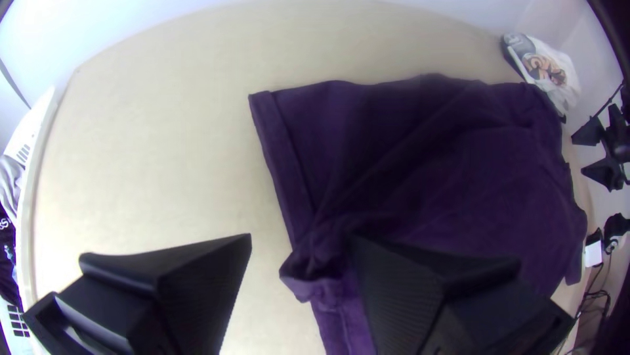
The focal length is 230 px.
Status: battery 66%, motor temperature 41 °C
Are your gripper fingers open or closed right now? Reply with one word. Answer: Open
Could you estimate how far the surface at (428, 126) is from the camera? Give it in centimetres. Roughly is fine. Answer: 16
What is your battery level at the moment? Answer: 66%
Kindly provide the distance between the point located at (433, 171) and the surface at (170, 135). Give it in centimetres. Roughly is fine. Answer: 22
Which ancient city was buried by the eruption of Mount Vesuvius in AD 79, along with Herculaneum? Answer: Pompeii
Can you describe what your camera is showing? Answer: A dark purple piece of fabric lies partly rumpled on a pale tabletop, with my two dark gripper fingers in the foreground and some cables at the right edge.
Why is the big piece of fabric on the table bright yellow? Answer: It isn't yellow; the fabric is dark purple.
